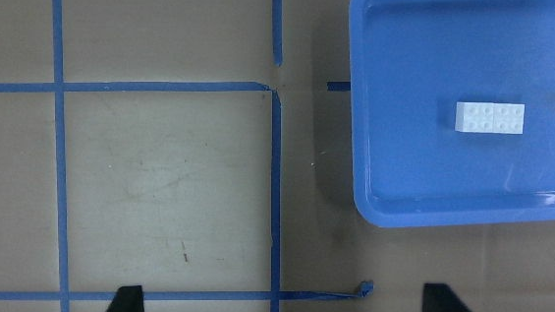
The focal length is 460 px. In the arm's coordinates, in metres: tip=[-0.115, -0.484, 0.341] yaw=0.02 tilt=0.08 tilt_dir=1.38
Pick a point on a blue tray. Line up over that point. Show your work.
Blue tray: pixel (440, 39)
Where the gripper would land: (259, 165)
Offset right in the image ≈ 0.203 m
Offset up in the image ≈ 0.135 m
Image right, in the arm's axes = (cos(yaw), sin(yaw)) = (cos(0.02), sin(0.02)) = (1.000, 0.020)
Image up, in the arm's axes = (-sin(yaw), cos(yaw)) = (-0.020, 1.000)
Move = offset right * image right + offset up * image up = 0.203 * (1.000, 0.020) + 0.135 * (-0.020, 1.000) = (0.200, 0.139) m
New position = tip + move = (-0.115, -0.484) + (0.200, 0.139) = (0.085, -0.345) m
Distance to move = sqrt(0.200^2 + 0.139^2) = 0.244 m
Lined up already (within 0.02 m)? 0.244 >= 0.02, so no
